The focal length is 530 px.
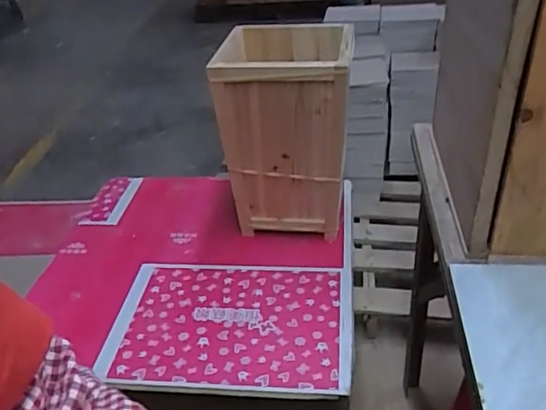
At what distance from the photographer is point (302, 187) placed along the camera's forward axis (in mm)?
1049

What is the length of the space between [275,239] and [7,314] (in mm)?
872

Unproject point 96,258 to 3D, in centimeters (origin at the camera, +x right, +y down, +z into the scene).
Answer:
(-38.8, 11.7, 117.8)

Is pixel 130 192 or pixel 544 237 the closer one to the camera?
pixel 544 237

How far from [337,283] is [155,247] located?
42.1 cm

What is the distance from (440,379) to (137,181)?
96.0 centimetres

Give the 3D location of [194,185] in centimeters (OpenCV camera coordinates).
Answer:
(-19.1, -4.8, 130.9)

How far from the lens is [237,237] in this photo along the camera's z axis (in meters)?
1.168

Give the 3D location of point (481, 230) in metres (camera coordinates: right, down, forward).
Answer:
(0.241, 0.029, 0.616)

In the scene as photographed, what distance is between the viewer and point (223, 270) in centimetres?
106.3

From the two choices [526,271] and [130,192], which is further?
[130,192]

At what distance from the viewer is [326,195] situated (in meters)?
1.044

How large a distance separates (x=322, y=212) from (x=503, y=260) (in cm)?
49.2

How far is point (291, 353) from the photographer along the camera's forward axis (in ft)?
2.866

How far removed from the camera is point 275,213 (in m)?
1.109

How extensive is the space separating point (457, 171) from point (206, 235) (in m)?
0.618

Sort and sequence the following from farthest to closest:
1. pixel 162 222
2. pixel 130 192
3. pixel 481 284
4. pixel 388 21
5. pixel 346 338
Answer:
pixel 388 21
pixel 130 192
pixel 162 222
pixel 346 338
pixel 481 284

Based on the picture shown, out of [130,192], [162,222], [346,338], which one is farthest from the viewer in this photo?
[130,192]

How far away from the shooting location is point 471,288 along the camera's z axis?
0.578 meters

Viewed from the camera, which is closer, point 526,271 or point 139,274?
point 526,271

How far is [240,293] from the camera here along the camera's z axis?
100.3cm

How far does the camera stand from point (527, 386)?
476mm

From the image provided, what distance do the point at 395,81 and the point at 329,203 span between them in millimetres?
859
